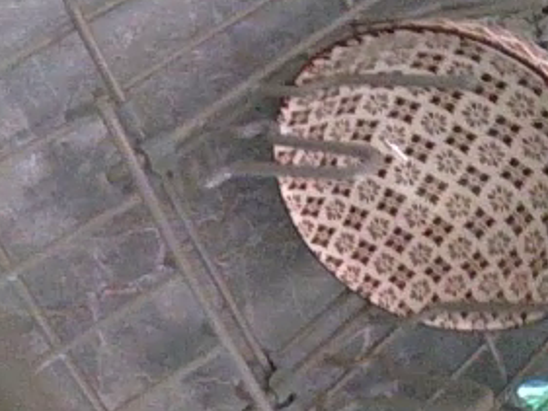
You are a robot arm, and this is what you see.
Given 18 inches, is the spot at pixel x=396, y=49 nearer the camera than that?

Yes.

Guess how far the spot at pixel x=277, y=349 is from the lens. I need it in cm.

33.7 centimetres.

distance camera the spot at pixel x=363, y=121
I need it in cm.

28.1 centimetres.

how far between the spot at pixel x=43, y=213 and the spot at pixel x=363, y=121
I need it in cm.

12.1 centimetres.

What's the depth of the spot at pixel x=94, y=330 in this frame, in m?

0.286 metres.

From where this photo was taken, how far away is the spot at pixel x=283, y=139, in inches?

11.2 inches.

